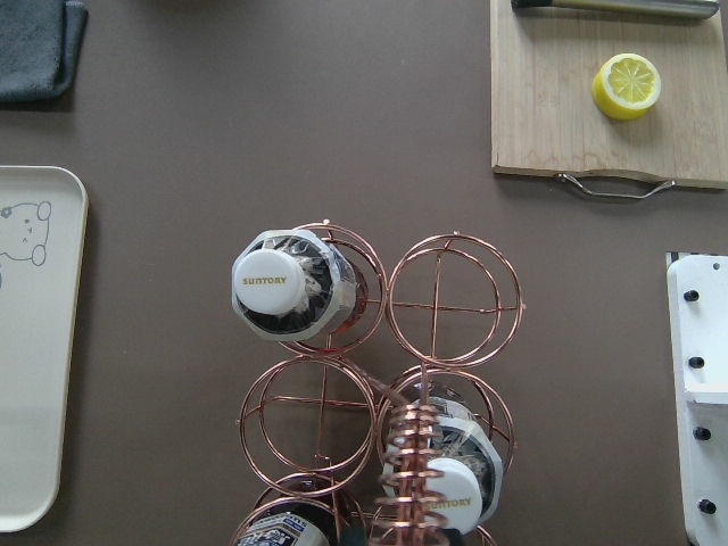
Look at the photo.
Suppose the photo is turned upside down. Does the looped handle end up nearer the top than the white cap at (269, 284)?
no
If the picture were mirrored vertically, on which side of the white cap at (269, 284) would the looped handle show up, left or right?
right
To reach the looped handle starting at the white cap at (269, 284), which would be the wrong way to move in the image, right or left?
left
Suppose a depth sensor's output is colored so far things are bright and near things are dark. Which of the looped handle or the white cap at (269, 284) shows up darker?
the white cap
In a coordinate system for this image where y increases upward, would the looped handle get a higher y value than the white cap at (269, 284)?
yes
